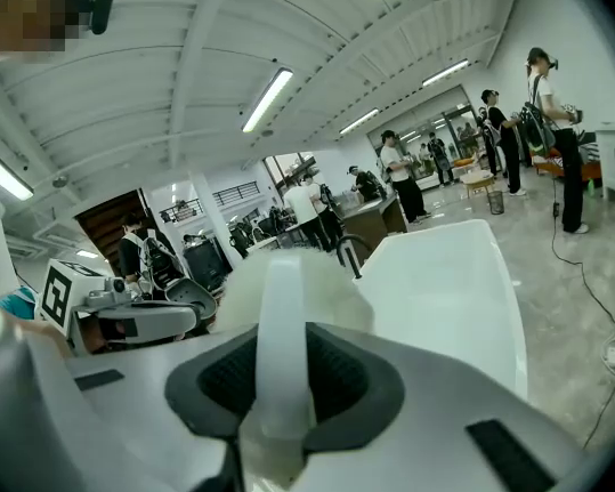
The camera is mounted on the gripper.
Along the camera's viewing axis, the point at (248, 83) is 5.4 ft out.
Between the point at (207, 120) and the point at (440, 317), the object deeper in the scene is the point at (207, 120).
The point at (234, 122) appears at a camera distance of 7.6 ft.
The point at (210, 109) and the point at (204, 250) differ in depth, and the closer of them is the point at (210, 109).
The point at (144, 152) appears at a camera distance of 5.5 ft.
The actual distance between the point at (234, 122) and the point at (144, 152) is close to 4.9 ft.
